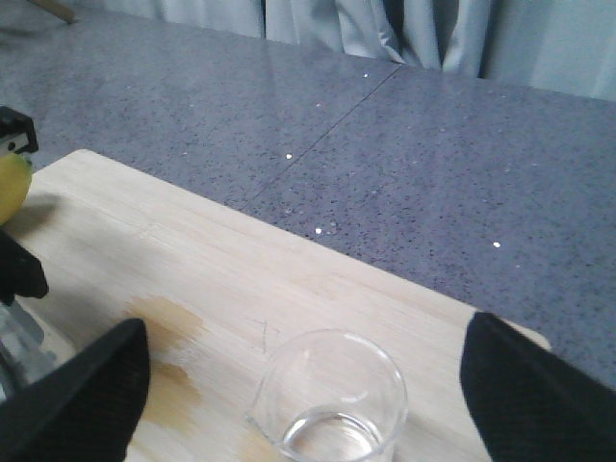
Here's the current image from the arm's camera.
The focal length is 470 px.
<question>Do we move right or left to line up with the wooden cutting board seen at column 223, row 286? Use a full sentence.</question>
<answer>With the gripper as reference, the wooden cutting board sits to the left.</answer>
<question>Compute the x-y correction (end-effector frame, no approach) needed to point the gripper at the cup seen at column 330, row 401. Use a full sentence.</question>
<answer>Before approaching the cup seen at column 330, row 401, the arm must first move 0.008 m to the right and 0.063 m down.</answer>
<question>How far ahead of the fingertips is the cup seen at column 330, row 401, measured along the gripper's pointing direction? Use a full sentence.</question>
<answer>Along the tool axis, the cup seen at column 330, row 401 sits beyond the tool tip by 0.052 m.</answer>
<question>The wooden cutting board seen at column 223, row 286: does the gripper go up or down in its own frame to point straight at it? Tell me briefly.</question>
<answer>Go down.</answer>
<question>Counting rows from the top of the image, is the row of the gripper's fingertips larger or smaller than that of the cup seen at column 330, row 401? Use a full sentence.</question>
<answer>The row number is smaller for the gripper's fingertips.</answer>
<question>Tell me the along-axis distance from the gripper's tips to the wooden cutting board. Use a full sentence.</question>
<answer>The wooden cutting board lies ahead of the gripper tips, along the gripper axis, by 0.145 m.</answer>
